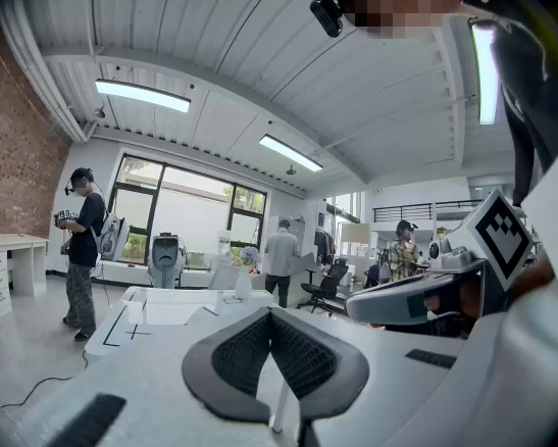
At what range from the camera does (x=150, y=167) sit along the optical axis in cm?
256.0

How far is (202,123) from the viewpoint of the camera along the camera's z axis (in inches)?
81.77

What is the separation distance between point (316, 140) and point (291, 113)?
1.815ft

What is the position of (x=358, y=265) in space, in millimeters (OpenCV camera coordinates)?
(2519, 1308, 4503)

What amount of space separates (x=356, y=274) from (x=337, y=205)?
8.275 feet

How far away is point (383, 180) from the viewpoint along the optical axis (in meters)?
2.99

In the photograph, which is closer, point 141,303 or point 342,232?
point 141,303

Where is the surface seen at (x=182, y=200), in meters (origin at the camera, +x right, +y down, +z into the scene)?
(-2.094, -0.522, 2.985)

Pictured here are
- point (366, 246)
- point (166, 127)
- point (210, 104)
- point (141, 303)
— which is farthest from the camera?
point (366, 246)

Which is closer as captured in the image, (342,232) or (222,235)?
(222,235)

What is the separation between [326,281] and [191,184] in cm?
352.1

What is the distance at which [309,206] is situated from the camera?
16.182 feet

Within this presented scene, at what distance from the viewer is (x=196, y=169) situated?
3.09 m

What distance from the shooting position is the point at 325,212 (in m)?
5.38

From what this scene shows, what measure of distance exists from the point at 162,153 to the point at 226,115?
1.66m

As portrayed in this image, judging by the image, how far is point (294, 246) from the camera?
225.5 centimetres

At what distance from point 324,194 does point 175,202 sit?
12.083ft

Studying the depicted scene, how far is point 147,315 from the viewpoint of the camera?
420 mm

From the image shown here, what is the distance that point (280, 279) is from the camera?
2172mm

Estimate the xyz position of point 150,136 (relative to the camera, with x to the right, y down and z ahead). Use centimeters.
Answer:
(-245.2, -174.5, 222.1)

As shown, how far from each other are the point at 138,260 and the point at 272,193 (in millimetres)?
3518

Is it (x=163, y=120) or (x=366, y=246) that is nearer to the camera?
(x=163, y=120)

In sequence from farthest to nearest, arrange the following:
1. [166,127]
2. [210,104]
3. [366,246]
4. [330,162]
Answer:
[366,246] → [330,162] → [166,127] → [210,104]
